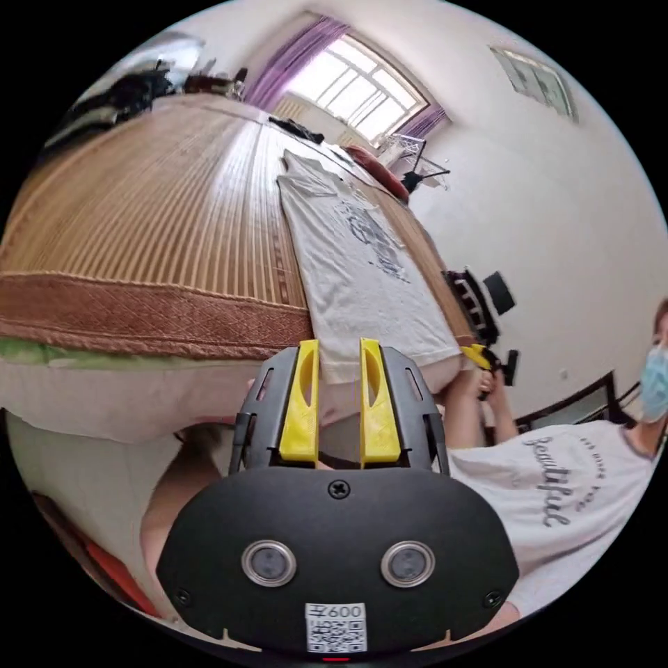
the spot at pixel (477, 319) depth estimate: 1022 millimetres
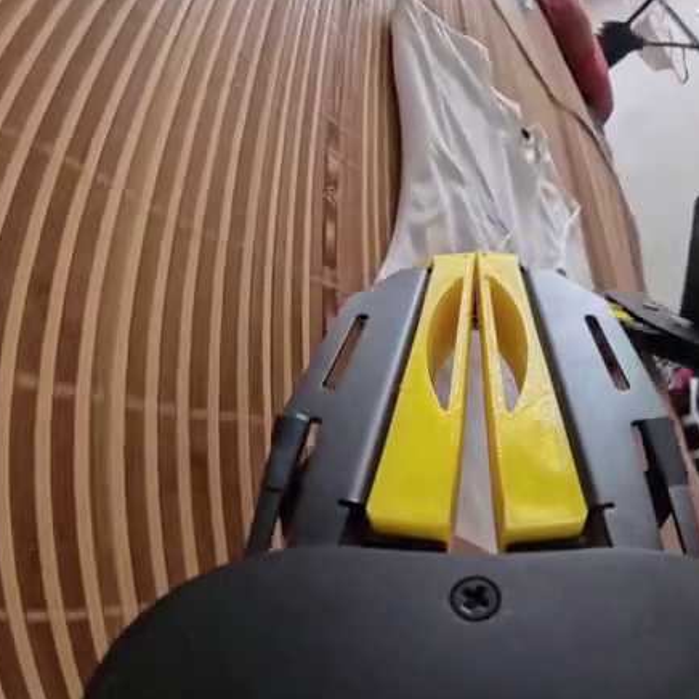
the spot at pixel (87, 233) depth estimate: 153 millimetres
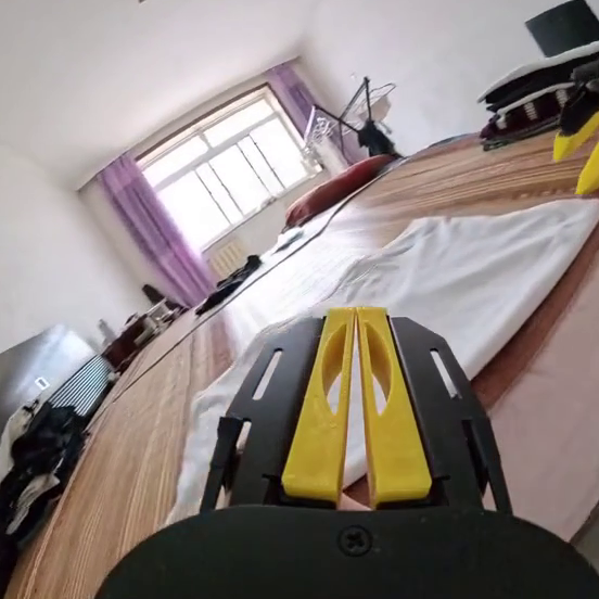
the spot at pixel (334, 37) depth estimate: 3214 millimetres
